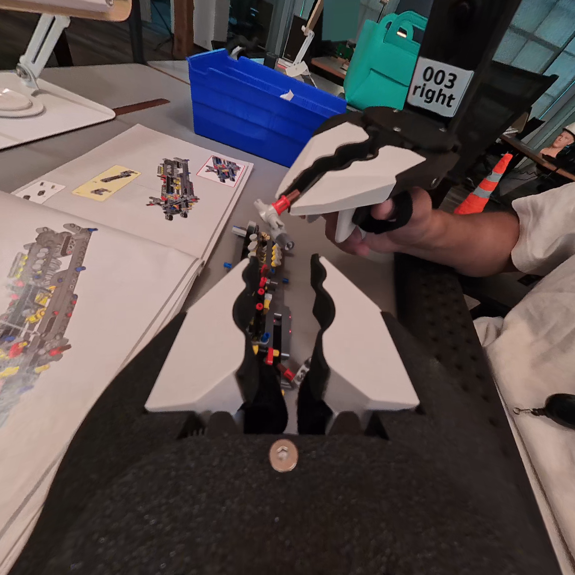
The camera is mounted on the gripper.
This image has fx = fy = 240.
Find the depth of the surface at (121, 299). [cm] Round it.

19 centimeters

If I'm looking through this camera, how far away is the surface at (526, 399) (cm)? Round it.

25 centimeters

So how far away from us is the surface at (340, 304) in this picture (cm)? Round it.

10 centimeters

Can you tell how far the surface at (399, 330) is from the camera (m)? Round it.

0.09 meters

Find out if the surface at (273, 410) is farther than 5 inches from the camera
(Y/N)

Y

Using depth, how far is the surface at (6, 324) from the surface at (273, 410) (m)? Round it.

0.19 meters

